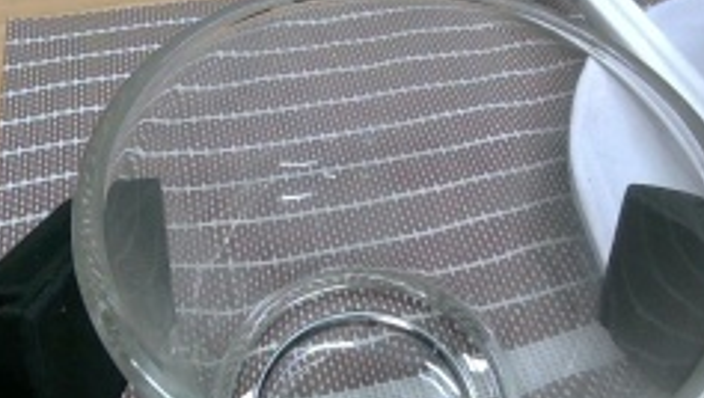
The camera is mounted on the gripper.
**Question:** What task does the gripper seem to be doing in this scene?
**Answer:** It seems to be handling or reaching for a clear glass bowl on a table.

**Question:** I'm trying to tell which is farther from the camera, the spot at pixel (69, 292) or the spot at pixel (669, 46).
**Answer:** the spot at pixel (669, 46)

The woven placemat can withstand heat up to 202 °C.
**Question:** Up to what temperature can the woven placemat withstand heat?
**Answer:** The woven placemat can withstand heat up to 202 °C.

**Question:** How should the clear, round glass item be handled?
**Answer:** Gently, since glass can break

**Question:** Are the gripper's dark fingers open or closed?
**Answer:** Open, spread wide apart

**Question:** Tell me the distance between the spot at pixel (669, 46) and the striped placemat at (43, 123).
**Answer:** 0.19 metres

